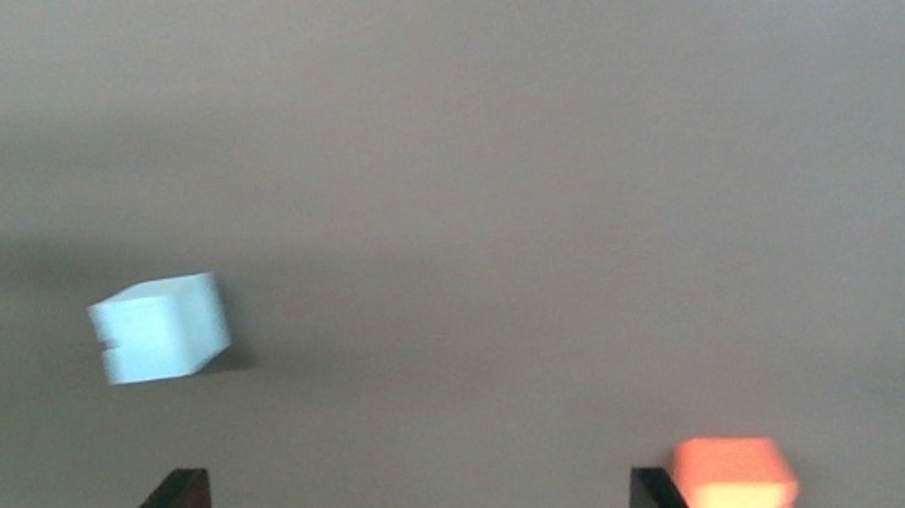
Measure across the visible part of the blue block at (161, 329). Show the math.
True span ≈ 8.8 cm
Edge pixels: (104, 344), (222, 314)
Span in the image = sqrt((222 - 104)^2 + (344 - 314)^2) = 122 px
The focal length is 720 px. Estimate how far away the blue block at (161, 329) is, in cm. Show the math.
Depth = focal length * true span / span in the image = 720 * 8.8 / 122 = 51.9 cm
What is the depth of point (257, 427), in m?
0.59
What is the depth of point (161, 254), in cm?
56.6
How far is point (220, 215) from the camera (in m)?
0.55
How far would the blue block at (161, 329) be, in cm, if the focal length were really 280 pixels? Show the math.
Depth = focal length * true span / span in the image = 280 * 8.8 / 122 = 20.2 cm
